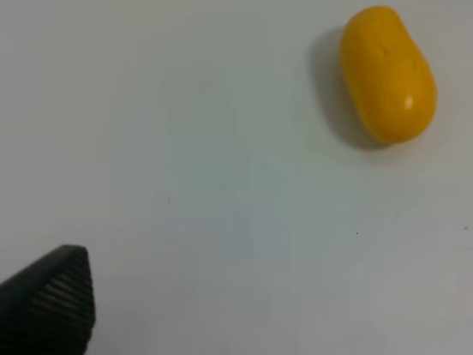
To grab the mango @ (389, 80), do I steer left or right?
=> right
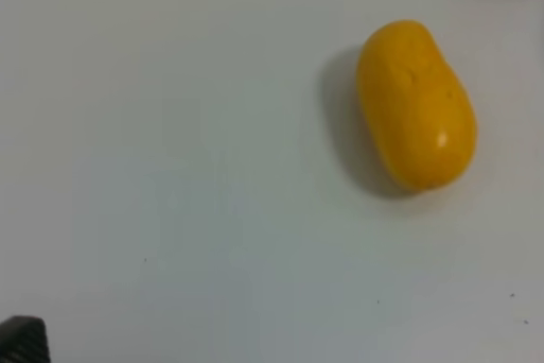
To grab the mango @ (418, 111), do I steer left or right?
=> right
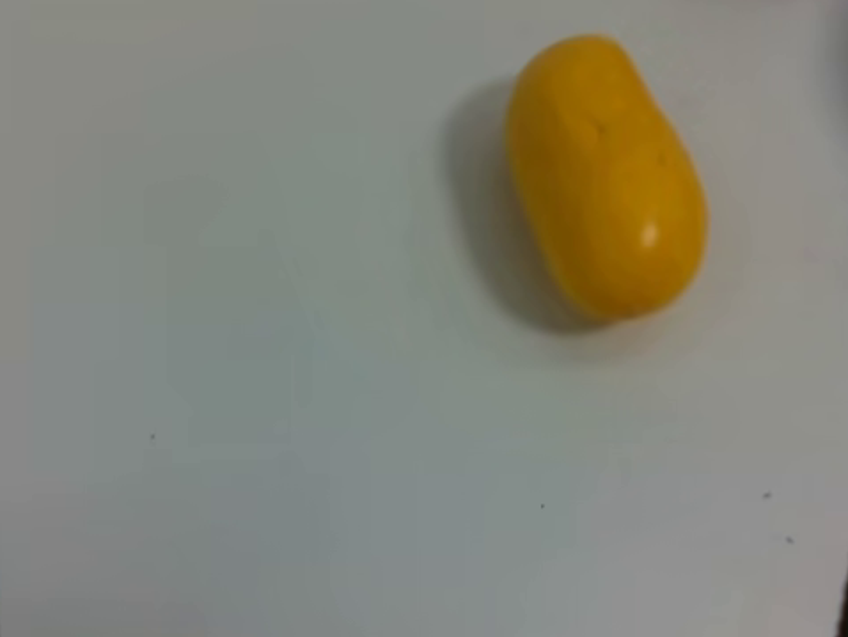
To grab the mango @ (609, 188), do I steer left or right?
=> right
